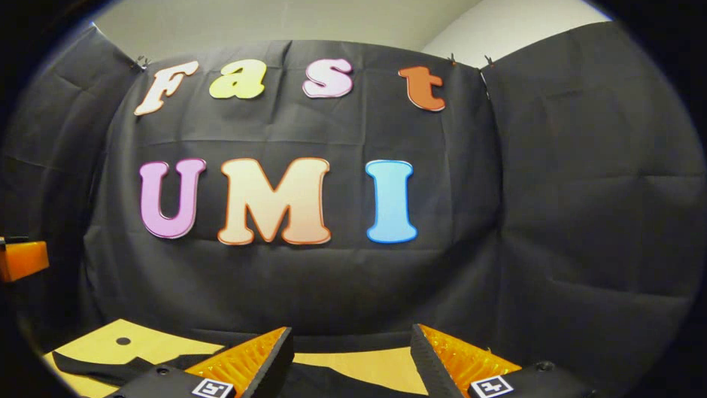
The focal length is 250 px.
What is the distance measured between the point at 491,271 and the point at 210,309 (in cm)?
108.2

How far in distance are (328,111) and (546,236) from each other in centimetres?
93.8

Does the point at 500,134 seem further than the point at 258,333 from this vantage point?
Yes

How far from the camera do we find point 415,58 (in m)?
1.02

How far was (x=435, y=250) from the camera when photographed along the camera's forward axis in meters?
0.80

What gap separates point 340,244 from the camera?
759 millimetres

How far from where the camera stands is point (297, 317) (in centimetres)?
71.1

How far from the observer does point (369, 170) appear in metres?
0.82

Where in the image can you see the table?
(97, 347)

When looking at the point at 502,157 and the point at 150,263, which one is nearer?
the point at 150,263

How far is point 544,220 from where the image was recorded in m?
0.70

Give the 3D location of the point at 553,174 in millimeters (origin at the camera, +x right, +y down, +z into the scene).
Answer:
(724, -140, 688)

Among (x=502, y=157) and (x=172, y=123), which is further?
(x=502, y=157)

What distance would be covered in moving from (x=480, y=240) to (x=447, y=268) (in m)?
0.20

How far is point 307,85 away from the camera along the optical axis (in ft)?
2.90

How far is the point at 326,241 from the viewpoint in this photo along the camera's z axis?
0.75 meters

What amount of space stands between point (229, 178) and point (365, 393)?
30.84 inches

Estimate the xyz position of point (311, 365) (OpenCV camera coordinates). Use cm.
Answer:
(-10.3, 45.3, 46.9)
